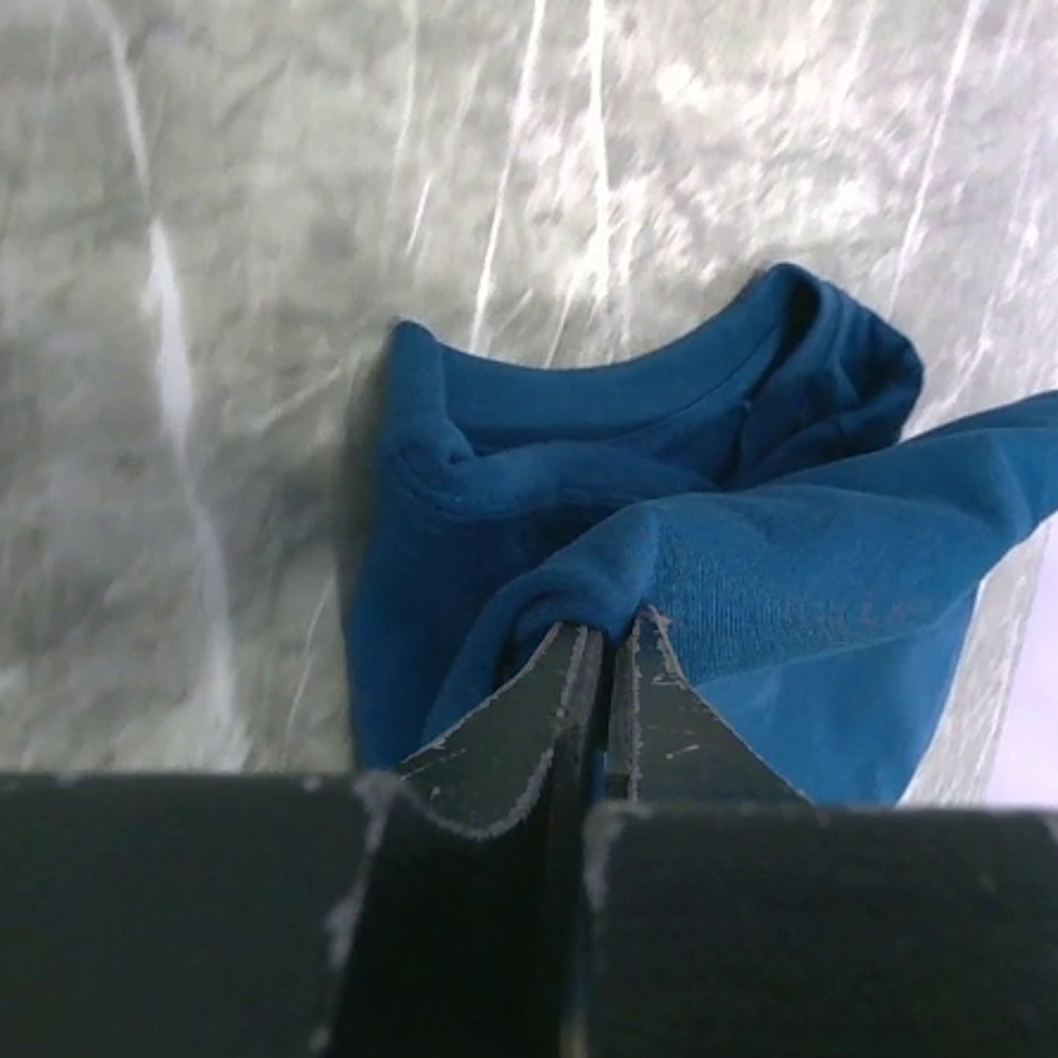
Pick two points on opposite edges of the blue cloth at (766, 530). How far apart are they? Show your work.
True size ≈ 12.9 cm
Edge pixels: (375, 498), (1005, 550)
Apparent size = √((1005 − 375)² + (550 − 498)²) = 632 px
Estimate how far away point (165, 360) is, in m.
0.136
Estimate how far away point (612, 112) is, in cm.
19.8
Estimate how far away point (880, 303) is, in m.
0.334
